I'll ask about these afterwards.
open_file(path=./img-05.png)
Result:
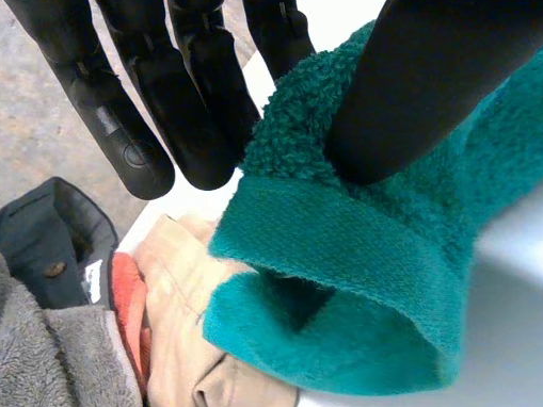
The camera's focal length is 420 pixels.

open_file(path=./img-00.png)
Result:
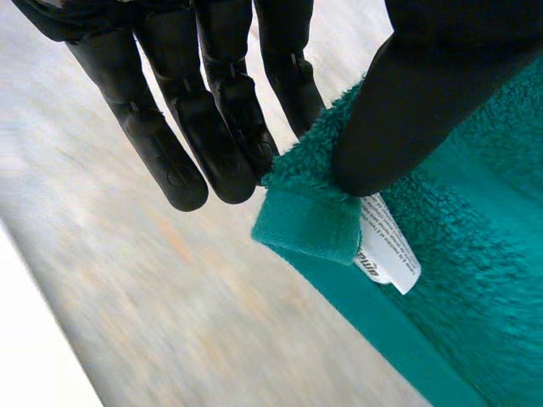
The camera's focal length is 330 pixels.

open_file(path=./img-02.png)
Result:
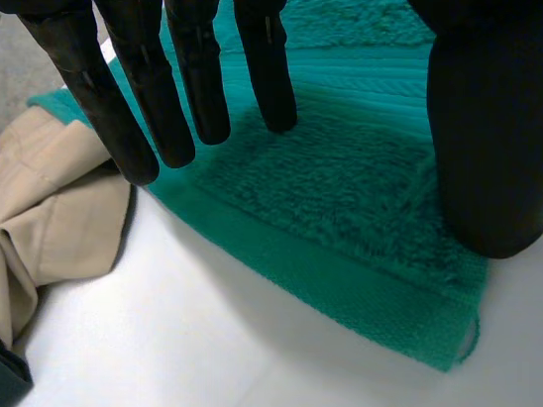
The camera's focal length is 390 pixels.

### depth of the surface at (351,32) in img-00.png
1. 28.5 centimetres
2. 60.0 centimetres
2. 60.0 centimetres

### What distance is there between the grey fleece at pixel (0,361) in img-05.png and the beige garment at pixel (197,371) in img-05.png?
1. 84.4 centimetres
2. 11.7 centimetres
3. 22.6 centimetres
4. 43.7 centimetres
2. 11.7 centimetres

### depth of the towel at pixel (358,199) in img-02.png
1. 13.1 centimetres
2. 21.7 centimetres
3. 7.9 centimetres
1. 13.1 centimetres

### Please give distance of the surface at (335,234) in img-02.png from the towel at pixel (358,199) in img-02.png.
1.4 centimetres

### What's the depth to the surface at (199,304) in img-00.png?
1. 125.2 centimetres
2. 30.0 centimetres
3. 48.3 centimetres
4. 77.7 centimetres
3. 48.3 centimetres

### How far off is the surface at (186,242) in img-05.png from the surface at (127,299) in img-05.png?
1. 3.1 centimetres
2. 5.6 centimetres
2. 5.6 centimetres

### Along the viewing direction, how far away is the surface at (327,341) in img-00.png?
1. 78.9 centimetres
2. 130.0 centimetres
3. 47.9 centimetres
3. 47.9 centimetres

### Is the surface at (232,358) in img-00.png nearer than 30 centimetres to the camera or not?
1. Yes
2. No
2. No

